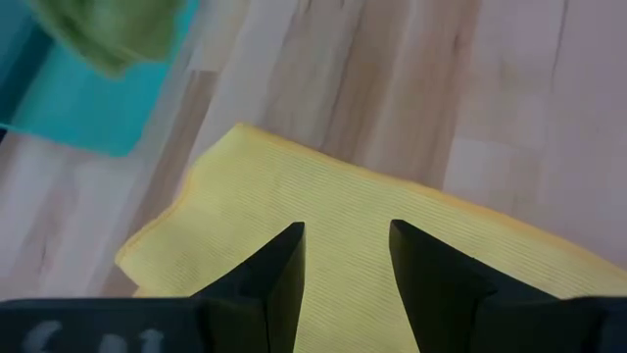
Along the gripper's pointing direction, would the yellow cloth at (265,184) lie beyond a 7 centimeters advance?
Answer:
Yes.
What's the along-axis gap between the gripper tips and the teal basket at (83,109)? Answer in centimeters. Number only.
Answer:
18.7
how to center the jaws on the teal basket? left or right, up or down, how much
Answer in centimeters.
Answer:
21.8 to the left, 1.9 up
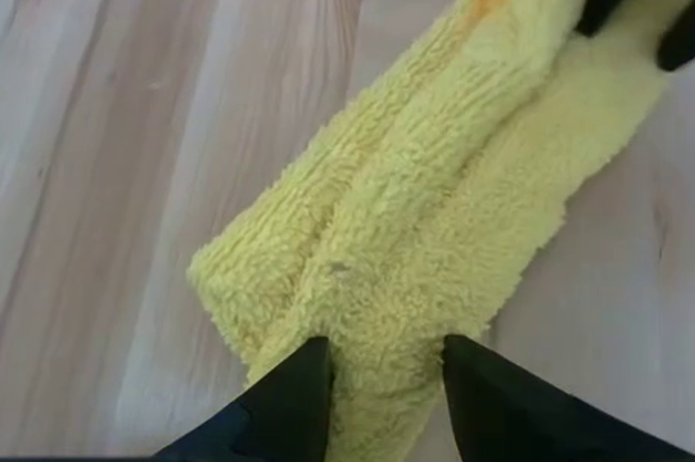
how to center the jaws on the yellow cloth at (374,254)? left or right, up or down, how much
Answer in centimeters.
Answer:
0.2 to the left, 2.4 up
